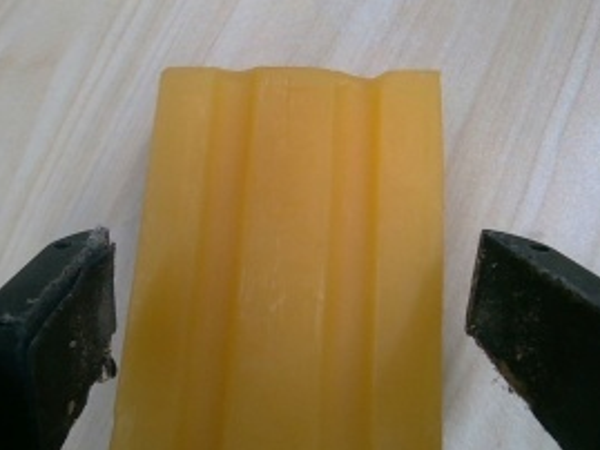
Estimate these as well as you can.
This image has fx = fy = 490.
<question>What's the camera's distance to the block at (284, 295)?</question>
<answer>11.0 cm.</answer>
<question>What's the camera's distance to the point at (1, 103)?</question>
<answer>15.5 cm.</answer>
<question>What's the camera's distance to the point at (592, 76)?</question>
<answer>15.4 cm.</answer>
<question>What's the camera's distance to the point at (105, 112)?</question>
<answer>15.4 cm.</answer>
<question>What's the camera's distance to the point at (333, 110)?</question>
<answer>12.0 cm.</answer>
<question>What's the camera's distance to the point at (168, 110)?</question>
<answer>12.1 cm.</answer>
